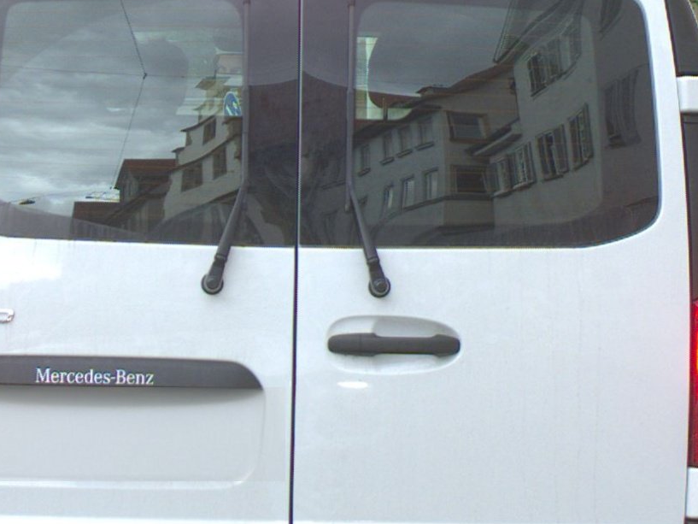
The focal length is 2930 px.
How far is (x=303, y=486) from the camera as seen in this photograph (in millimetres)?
5475

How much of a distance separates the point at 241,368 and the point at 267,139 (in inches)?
16.7

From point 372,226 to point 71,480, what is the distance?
728mm

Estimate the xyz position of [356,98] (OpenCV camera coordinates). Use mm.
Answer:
(15, -303, 5481)

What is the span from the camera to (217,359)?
17.9ft

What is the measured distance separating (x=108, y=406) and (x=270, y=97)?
0.64 m

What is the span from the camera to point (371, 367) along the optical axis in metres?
5.41

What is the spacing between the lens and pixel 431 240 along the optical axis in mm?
5538

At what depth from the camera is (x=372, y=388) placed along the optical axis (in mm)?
5455

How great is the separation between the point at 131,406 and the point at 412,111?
0.75m

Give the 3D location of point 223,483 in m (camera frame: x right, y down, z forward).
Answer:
(-0.23, 0.41, 5.47)

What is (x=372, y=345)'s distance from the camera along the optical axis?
5443 millimetres

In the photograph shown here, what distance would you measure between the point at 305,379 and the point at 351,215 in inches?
12.5

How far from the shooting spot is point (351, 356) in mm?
5429

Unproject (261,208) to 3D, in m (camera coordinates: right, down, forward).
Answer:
(-0.16, -0.10, 5.43)

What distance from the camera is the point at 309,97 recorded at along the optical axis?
5391 mm

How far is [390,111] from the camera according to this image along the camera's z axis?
5.41 meters
